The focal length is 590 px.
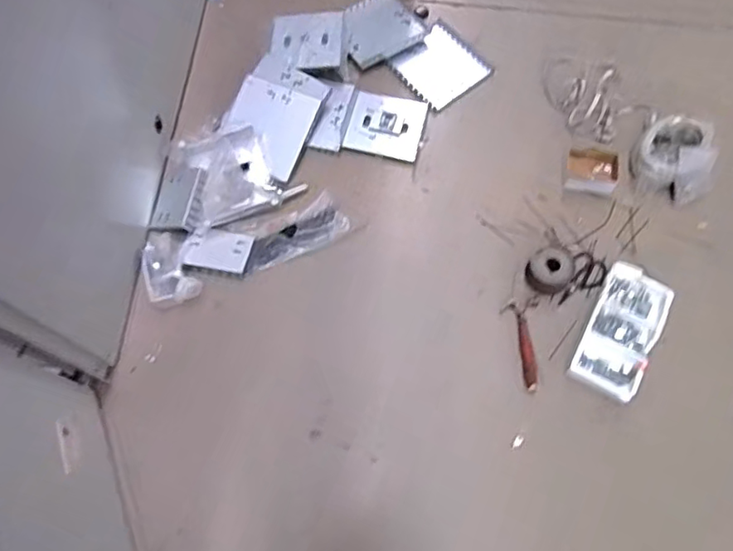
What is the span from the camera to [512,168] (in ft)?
5.400

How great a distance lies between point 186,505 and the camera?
140.8 cm

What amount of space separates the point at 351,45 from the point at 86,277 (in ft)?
3.453

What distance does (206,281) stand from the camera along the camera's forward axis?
152.5 cm

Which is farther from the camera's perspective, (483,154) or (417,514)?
(483,154)

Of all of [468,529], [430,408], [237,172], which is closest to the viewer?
[468,529]

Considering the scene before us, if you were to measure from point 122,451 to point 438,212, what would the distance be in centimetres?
99.9

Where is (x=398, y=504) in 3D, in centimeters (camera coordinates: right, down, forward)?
(7.4, 53.3, 137.9)

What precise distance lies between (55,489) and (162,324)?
0.500m

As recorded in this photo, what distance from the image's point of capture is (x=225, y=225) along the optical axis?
5.230 ft

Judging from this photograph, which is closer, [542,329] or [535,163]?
[542,329]

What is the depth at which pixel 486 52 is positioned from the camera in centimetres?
181.1

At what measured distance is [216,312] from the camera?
152.2cm

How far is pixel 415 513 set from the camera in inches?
53.63

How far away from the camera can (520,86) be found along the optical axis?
68.94 inches

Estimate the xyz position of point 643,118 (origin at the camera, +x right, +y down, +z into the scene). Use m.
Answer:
(0.794, -0.450, 1.693)

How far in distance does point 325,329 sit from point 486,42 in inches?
40.20

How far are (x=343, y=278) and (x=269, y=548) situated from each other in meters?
0.678

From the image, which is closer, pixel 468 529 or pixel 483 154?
pixel 468 529

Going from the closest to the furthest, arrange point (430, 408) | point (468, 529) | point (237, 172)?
point (468, 529)
point (430, 408)
point (237, 172)

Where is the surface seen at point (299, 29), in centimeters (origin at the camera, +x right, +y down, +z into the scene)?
(-19.6, -72.4, 174.1)

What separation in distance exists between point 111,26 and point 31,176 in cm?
45.0

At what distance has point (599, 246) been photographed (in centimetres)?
159.0
